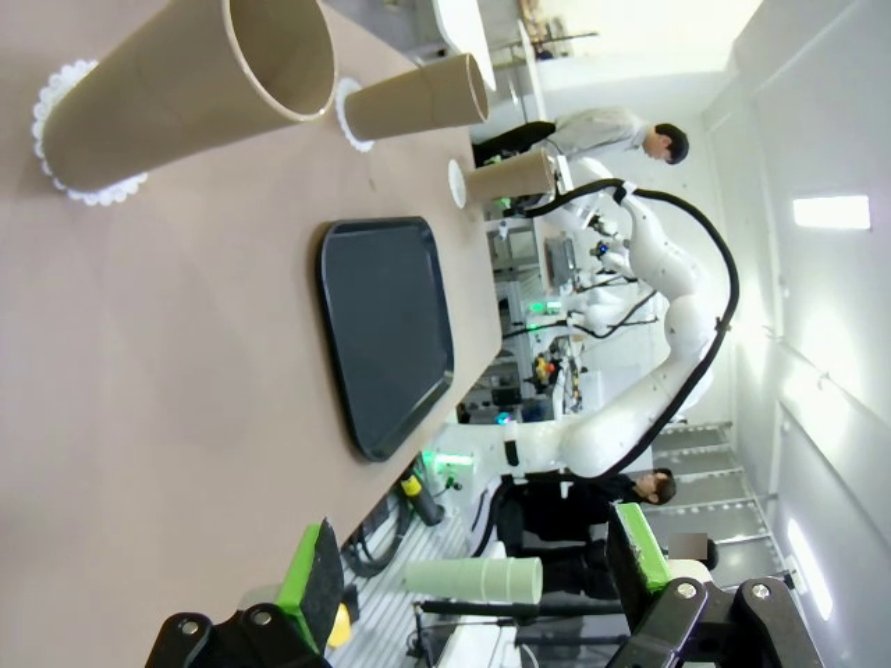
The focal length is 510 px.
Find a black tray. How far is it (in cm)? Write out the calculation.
Location: (384, 312)
Endpoints: (369, 220), (407, 432)
Size in pixels = √((407 - 369)² + (432 - 220)²) = 215 px
Actual size ≈ 26.2 cm
Depth = focal length · actual size / size in pixels = 510 · 26.2 / 215 = 62.1 cm
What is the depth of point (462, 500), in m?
1.107
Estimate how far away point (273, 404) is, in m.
0.402
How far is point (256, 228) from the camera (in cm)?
39.9
